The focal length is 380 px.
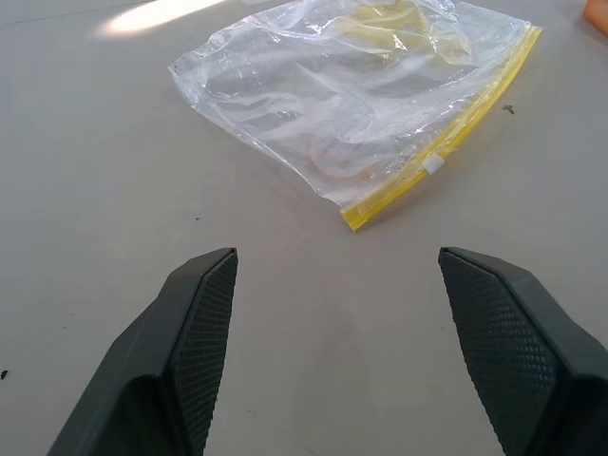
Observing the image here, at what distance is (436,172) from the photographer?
0.588 feet

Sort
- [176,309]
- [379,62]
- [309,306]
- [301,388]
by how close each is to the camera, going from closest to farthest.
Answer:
[176,309]
[301,388]
[309,306]
[379,62]

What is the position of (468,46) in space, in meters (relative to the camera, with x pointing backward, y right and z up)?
(-0.252, 0.110, 0.124)

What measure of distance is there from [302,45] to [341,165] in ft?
0.35

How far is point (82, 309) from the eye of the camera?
0.437ft

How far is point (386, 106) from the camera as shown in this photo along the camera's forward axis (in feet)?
0.68

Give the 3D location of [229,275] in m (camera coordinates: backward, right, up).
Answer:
(-0.097, -0.019, -0.011)

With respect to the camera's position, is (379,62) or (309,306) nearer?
(309,306)

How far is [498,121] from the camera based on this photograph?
0.20m

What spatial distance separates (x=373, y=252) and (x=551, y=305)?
8.5 centimetres

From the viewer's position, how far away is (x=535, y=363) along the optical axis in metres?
0.06

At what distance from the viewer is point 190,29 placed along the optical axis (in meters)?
0.26

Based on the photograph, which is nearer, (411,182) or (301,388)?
(301,388)

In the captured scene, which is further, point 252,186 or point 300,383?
point 252,186

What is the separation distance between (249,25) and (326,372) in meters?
0.23

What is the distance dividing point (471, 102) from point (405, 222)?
0.333 ft

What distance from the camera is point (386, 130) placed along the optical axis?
0.20 meters

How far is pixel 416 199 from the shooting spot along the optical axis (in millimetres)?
169

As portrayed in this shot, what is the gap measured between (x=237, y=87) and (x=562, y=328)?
0.658ft

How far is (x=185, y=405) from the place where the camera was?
62mm

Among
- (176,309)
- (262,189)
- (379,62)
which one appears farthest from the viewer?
(379,62)

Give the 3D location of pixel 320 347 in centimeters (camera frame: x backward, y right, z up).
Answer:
(-11.8, 0.5, -3.6)

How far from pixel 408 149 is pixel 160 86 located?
144 millimetres
